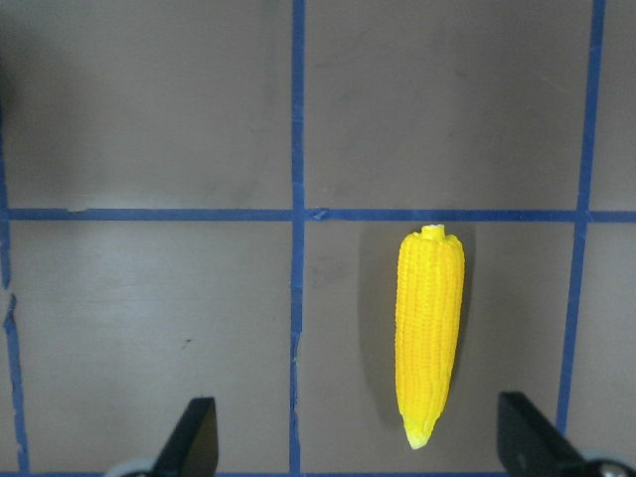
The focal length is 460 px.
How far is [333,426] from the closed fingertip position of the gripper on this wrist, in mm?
271

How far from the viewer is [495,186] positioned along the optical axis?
0.38m

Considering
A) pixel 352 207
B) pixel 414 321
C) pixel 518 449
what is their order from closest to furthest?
1. pixel 518 449
2. pixel 414 321
3. pixel 352 207

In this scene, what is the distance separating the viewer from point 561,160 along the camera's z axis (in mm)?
376

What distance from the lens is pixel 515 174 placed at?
0.38m

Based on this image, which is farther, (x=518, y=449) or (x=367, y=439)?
(x=367, y=439)

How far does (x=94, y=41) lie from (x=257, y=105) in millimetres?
135

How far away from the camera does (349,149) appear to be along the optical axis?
1.223 ft

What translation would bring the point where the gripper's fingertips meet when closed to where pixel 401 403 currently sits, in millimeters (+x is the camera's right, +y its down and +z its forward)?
(55, 76, 215)

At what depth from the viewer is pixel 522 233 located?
385 mm

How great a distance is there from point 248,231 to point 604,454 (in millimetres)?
379

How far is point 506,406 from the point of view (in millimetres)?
139

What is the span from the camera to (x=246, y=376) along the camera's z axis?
15.78 inches

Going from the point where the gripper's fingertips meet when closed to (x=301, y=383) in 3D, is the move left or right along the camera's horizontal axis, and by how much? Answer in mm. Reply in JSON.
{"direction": "left", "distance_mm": 28}

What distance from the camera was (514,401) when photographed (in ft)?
0.45

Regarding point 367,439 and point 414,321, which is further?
point 367,439

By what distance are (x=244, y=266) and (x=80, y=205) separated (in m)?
0.14

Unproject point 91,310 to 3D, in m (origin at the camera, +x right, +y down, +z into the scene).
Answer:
(-0.193, 0.060, 0.391)

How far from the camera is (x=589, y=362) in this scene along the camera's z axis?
40.3 cm

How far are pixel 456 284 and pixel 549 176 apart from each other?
12.3 cm

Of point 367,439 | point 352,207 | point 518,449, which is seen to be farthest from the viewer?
point 367,439

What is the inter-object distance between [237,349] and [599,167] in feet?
1.11

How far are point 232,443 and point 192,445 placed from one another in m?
0.32

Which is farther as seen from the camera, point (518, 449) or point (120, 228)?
point (120, 228)

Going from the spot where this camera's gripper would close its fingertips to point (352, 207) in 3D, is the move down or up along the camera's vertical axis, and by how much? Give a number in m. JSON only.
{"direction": "up", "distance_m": 0.085}

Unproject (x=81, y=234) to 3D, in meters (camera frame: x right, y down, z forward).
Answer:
(-0.196, -0.005, 0.381)

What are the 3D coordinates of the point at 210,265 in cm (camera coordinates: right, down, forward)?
(-9.1, 2.1, 38.6)
